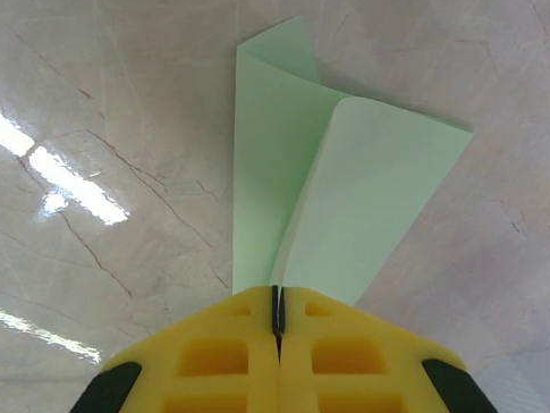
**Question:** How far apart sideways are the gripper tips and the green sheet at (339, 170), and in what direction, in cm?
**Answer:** right 1.7

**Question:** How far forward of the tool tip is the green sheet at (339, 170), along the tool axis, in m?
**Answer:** 0.040

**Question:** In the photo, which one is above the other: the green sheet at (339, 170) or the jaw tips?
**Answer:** the green sheet at (339, 170)

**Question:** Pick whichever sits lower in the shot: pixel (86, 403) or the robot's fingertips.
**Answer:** pixel (86, 403)

